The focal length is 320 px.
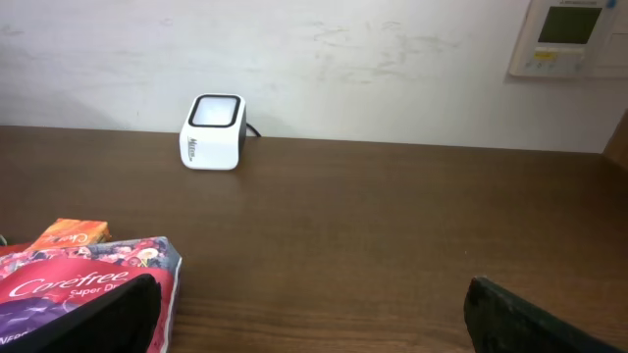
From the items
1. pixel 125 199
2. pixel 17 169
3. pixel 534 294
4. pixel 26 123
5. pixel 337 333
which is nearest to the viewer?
pixel 337 333

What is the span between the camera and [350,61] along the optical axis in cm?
56.1

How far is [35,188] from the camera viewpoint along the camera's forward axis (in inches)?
17.42

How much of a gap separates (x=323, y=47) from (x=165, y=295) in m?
0.461

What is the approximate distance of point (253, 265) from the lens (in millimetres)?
333

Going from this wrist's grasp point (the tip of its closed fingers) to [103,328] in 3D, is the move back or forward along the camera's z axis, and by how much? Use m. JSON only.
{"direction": "back", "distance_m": 0.025}

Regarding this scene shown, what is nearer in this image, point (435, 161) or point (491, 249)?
point (491, 249)

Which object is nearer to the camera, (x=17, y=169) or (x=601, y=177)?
(x=17, y=169)

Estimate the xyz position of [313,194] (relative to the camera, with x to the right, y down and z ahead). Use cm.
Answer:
(0.3, 2.7, 45.6)

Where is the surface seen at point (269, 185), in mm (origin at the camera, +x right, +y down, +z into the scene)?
(-62, 15, 470)

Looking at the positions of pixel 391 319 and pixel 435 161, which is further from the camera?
pixel 435 161

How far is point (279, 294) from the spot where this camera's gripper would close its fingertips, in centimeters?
22.3

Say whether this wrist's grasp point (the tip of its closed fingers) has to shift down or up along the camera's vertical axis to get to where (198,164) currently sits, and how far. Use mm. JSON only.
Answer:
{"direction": "up", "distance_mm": 52}

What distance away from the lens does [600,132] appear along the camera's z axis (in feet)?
1.977

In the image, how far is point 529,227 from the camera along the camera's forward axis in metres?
0.405

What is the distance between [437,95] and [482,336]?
0.564 meters

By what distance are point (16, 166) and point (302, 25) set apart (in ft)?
1.674

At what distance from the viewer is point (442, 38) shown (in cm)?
53.6

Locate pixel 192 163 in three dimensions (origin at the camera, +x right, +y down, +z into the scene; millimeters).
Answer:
(-185, -19, 496)

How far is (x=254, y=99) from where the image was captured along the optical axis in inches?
23.65

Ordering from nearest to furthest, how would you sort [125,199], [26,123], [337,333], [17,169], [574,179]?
[337,333]
[125,199]
[17,169]
[574,179]
[26,123]

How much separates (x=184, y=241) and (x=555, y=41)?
631 millimetres

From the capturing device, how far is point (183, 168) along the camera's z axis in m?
0.509

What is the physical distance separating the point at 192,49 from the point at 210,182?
257mm

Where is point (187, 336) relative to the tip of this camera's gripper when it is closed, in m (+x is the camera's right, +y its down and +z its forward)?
(-0.102, 0.098, 0.166)

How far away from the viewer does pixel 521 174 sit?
1.753ft

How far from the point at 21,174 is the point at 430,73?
679mm
